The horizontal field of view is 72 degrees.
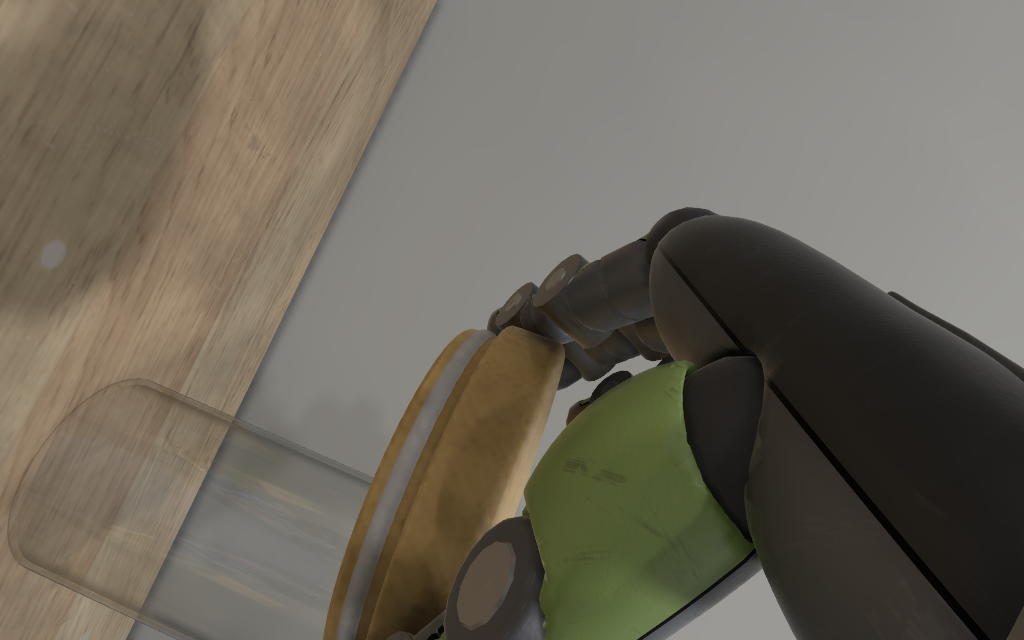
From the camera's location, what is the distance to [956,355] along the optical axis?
0.08 m

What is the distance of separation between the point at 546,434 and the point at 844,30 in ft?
1.27

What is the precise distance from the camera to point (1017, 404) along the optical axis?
0.225ft

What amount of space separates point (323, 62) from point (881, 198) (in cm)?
40.2

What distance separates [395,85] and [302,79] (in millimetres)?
147

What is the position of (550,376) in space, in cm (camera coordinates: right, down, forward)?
(0.9, 1.3, 15.6)

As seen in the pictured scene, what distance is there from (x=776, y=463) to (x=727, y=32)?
54.7cm

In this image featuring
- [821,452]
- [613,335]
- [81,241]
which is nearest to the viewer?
[821,452]

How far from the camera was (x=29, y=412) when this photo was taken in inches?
11.53

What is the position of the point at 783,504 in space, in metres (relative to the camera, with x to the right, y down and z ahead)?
(0.028, 0.019, 0.073)

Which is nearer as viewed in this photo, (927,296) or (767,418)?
(767,418)

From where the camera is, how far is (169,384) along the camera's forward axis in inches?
15.37

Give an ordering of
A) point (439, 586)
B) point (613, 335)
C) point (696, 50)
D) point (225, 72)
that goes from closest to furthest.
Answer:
point (439, 586) < point (613, 335) < point (225, 72) < point (696, 50)

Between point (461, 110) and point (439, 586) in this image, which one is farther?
point (461, 110)

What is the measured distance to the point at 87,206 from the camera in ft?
0.92

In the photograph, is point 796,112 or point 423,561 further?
point 796,112

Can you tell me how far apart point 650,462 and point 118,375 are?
0.33m

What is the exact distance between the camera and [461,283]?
0.51m

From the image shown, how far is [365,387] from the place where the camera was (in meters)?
0.50

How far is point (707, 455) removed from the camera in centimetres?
8.5

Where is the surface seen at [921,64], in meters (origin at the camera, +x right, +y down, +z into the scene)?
(0.314, -0.196, 0.539)

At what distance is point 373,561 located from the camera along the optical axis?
13.6cm
